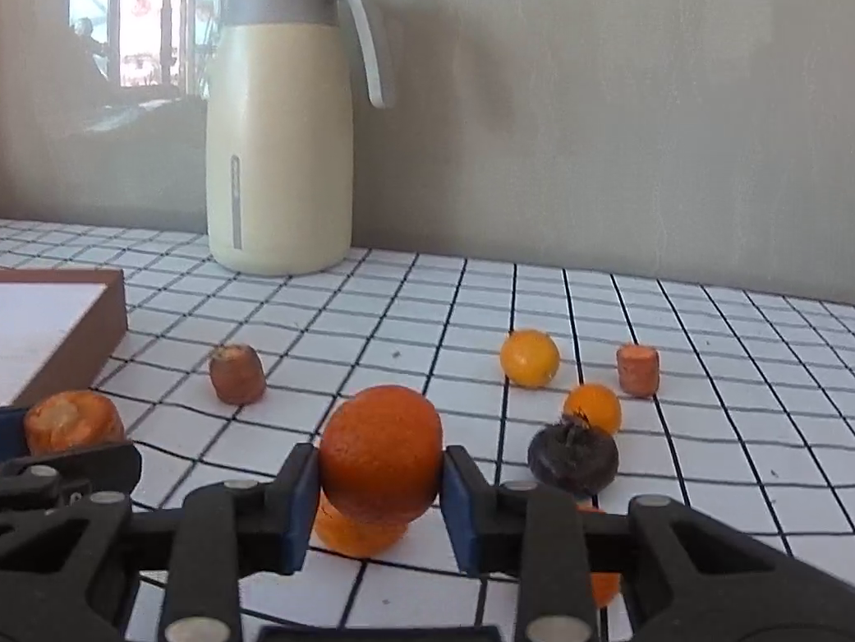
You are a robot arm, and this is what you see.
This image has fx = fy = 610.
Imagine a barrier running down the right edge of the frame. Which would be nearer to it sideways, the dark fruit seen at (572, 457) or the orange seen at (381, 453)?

The dark fruit.

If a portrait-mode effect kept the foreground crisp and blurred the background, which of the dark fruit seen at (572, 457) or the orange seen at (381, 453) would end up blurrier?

The dark fruit.

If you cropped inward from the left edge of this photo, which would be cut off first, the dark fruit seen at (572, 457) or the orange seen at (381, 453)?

The orange.

